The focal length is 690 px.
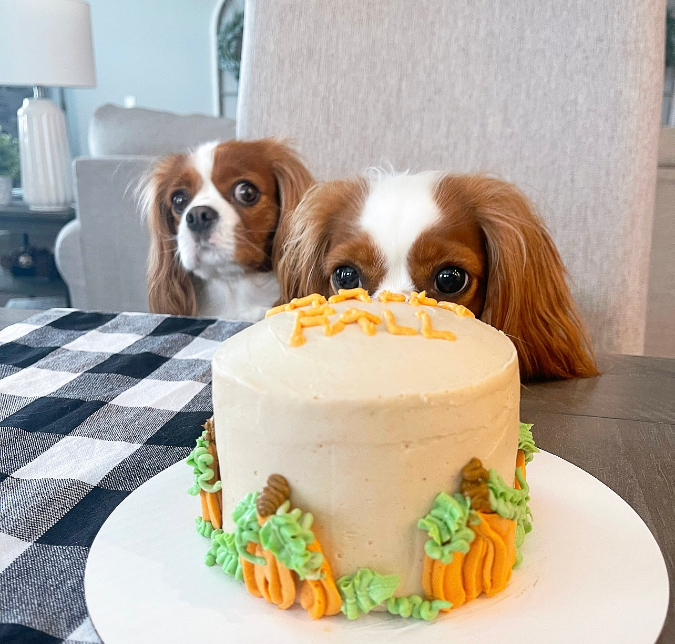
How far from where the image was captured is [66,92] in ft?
13.8

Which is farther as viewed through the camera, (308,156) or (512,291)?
(308,156)

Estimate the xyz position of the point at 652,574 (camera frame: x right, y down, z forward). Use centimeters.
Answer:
(18, 14, 40)

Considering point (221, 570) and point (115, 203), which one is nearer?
point (221, 570)

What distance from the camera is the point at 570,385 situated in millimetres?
852

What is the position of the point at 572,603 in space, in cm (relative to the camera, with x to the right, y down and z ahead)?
(13, 15, 38)

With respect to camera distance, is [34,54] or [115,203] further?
[34,54]

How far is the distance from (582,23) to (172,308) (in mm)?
960

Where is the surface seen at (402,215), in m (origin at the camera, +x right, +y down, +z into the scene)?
(0.08, -0.14, 0.89)

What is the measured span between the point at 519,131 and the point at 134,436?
3.36 feet

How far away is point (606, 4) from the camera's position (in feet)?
4.10

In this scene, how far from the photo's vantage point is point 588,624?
359mm

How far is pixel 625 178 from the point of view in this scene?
4.30ft

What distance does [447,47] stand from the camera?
4.46 ft

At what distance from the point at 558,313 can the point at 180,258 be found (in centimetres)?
73

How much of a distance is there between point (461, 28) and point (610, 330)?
25.5 inches

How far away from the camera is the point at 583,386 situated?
84cm

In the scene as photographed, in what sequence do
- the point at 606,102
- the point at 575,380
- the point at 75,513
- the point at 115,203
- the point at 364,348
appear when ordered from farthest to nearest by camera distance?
the point at 115,203 → the point at 606,102 → the point at 575,380 → the point at 75,513 → the point at 364,348

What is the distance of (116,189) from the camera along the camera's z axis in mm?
2012

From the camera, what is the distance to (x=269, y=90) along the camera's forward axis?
1454 millimetres

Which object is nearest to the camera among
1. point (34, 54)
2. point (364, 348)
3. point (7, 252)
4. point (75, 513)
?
point (364, 348)

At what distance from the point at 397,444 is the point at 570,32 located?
1.16 metres

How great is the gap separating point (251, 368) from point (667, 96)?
4272mm
